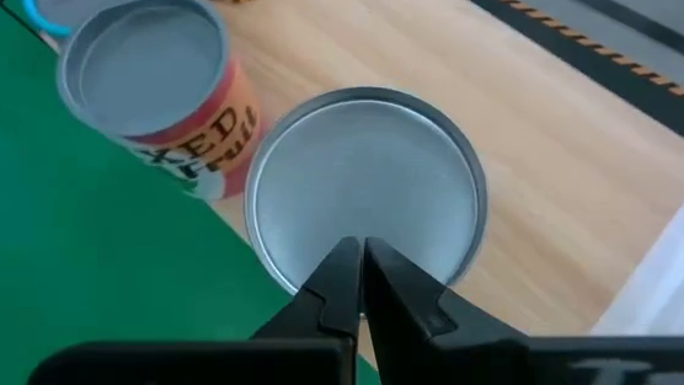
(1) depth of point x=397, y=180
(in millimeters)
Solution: Approximately 116 millimeters
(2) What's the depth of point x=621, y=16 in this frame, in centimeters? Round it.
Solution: Approximately 145 centimeters
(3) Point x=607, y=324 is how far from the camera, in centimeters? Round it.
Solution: Approximately 19 centimeters
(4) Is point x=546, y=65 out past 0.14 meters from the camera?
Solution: Yes
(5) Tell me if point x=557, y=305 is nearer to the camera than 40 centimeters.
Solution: Yes
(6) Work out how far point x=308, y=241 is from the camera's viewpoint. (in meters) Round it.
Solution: Approximately 0.11 meters
